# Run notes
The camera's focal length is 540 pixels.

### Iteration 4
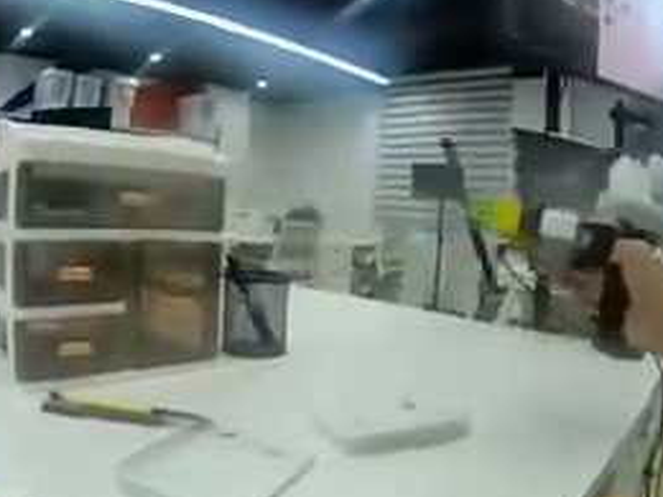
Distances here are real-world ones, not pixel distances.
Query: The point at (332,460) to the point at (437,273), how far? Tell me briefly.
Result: That's roughly 435.8cm.
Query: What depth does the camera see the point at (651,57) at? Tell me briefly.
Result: 105.7cm from the camera.

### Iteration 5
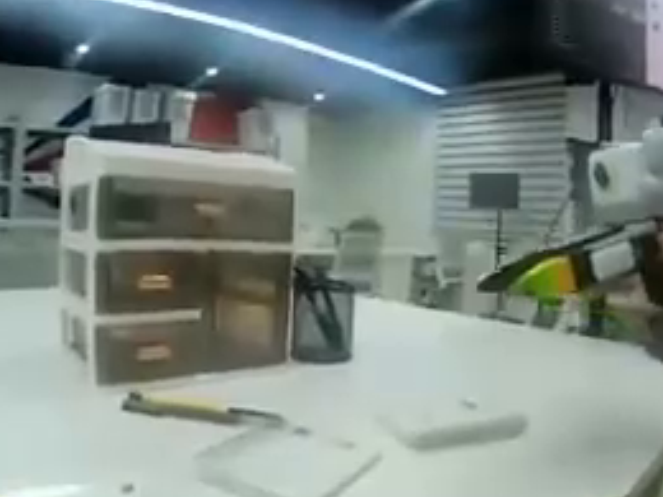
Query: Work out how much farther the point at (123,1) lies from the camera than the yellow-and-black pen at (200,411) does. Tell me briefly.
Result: Roughly 295.9cm farther from the camera.
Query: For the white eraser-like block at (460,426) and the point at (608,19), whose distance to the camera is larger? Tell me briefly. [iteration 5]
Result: It's the point at (608,19).
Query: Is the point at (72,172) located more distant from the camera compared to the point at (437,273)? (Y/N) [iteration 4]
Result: N

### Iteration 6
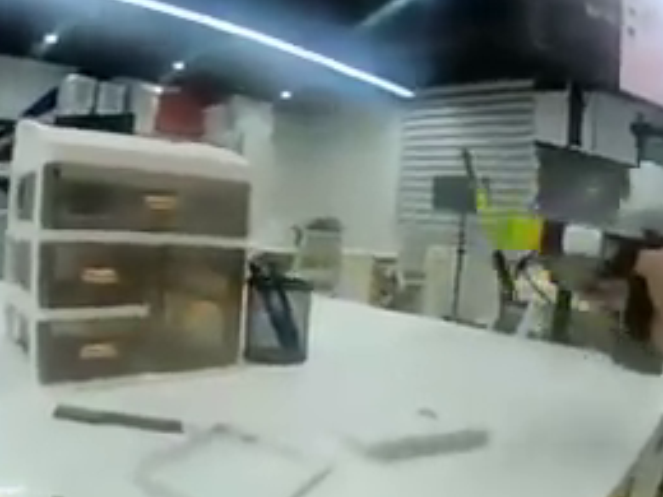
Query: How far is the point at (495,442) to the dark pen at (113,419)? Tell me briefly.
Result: My estimate is 31.9cm.
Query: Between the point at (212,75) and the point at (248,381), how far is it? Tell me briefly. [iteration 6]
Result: Roughly 559.5cm in a straight line.
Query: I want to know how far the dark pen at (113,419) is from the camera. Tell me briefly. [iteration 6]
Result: Close to 39.0cm.
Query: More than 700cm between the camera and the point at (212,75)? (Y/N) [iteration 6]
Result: N
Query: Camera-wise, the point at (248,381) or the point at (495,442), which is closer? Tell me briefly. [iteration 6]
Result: That's the point at (495,442).
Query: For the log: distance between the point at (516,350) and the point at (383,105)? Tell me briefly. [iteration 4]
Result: It comes to 472.5cm.
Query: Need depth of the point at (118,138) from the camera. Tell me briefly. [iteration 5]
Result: 312.3cm, roughly.
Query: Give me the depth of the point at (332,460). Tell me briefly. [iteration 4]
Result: It's 36.3cm away.
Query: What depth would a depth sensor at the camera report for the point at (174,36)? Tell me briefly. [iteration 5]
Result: Close to 454.4cm.
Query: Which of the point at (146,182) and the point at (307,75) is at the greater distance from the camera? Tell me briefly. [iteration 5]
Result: The point at (307,75) is the more distant one.
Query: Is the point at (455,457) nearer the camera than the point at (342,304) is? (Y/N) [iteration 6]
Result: Y
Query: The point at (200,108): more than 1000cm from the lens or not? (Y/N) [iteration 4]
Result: N
